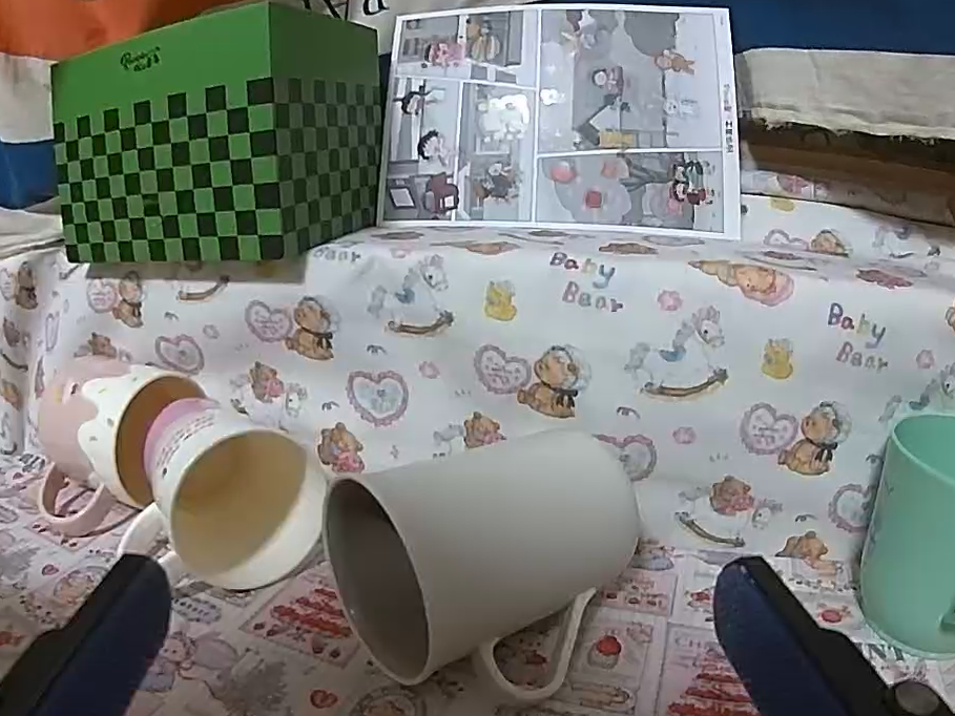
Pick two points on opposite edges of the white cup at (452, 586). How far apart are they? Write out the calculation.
Physical size: about 12.7 cm
Opposite edges: (346, 610), (636, 545)
Apparent size = sqrt((636 - 346)^2 + (610 - 545)^2) = 297 px
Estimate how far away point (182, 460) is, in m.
0.264
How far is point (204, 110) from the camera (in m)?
0.293
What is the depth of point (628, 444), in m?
0.300
